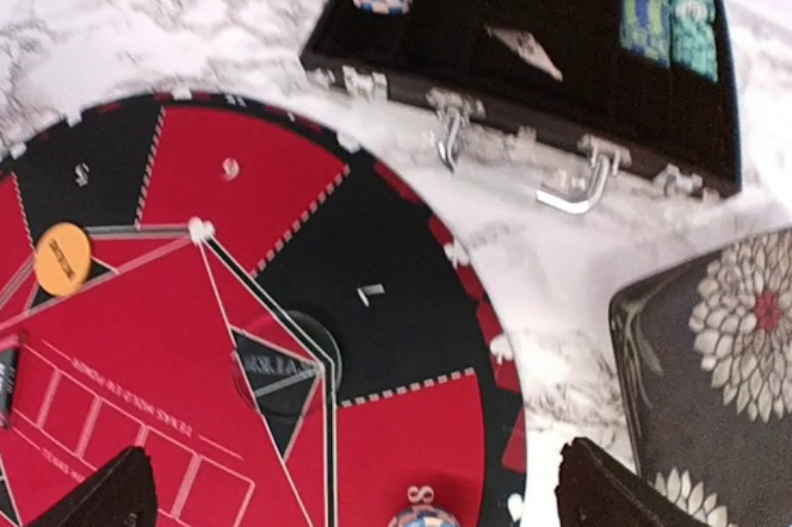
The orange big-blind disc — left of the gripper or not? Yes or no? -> yes
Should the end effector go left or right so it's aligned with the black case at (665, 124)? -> Looks like right.
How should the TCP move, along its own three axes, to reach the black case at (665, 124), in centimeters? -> Go 20.4 centimeters right, 3.5 centimeters up and 20.8 centimeters forward.
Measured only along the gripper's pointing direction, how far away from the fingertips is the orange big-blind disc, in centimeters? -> Around 19.6 centimeters forward.
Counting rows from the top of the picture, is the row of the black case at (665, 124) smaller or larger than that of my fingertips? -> The row number is smaller for the black case at (665, 124).
